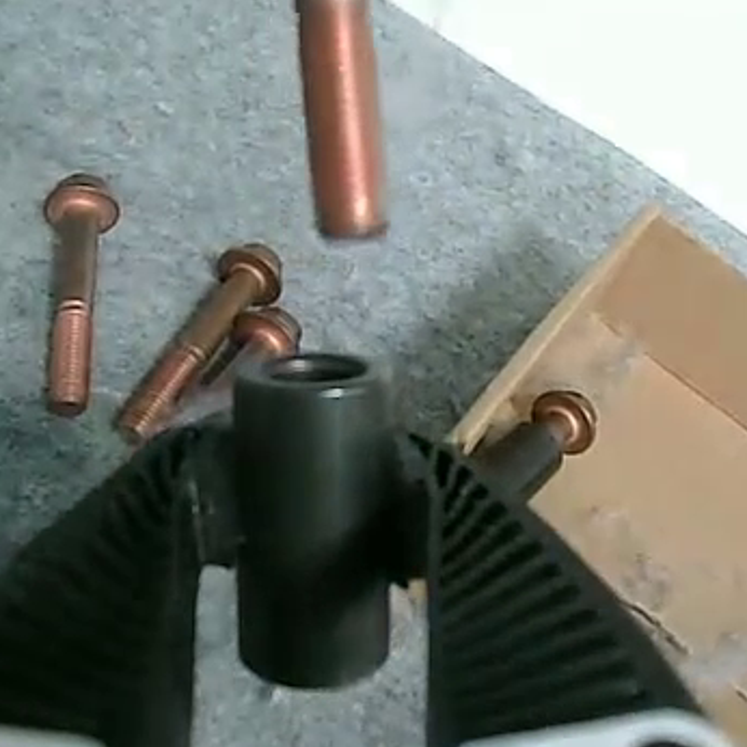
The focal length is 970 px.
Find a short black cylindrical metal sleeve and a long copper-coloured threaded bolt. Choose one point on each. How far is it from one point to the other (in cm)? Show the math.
Short black cylindrical metal sleeve: at (311, 428), depth ≈ 11.0 cm
Long copper-coloured threaded bolt: at (83, 210), depth ≈ 27.8 cm
Offset in the image plane ≈ 8.2 cm
Depth offset = 27.8 − 11.0 = 16.8 cm
Distance = √(offset in the image plane² + depth offset²) = √(8.2² + 16.8²) = 18.7 cm
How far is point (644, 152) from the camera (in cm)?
49.4
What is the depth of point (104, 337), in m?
0.261
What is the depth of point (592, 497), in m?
0.297
